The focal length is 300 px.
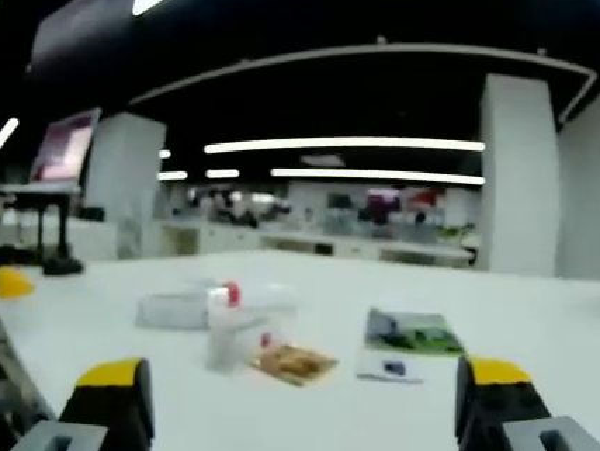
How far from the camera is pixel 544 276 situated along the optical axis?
206.3 centimetres

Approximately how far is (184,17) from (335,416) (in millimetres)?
3333

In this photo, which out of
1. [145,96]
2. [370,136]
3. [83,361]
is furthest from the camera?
[370,136]

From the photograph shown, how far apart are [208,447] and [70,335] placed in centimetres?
21.2

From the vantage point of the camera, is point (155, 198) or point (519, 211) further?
point (155, 198)

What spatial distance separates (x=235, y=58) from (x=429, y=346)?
3.628 metres

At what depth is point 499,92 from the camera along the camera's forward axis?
2.293m

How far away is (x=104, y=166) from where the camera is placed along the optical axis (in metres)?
3.947

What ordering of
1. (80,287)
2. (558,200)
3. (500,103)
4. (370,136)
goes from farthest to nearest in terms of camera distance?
(370,136) → (500,103) → (558,200) → (80,287)

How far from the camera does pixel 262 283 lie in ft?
2.006

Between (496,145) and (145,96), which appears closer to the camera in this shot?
(496,145)

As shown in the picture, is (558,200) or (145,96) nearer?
(558,200)

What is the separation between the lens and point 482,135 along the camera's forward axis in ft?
9.295

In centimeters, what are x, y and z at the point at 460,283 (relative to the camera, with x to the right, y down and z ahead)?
(44.4, 15.8, 73.4)

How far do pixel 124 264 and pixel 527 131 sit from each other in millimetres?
3214

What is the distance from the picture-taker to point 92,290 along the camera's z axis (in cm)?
39.7

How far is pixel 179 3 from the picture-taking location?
209.8 cm

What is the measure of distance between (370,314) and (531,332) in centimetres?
26.0

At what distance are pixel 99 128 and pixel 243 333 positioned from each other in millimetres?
5358

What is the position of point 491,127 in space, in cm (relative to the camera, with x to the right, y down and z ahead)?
(192.1, -101.0, 245.4)

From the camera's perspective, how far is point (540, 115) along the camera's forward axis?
6.875 ft

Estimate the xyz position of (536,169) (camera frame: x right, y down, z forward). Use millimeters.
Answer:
(2224, -551, 2139)

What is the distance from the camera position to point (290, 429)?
15.9 cm
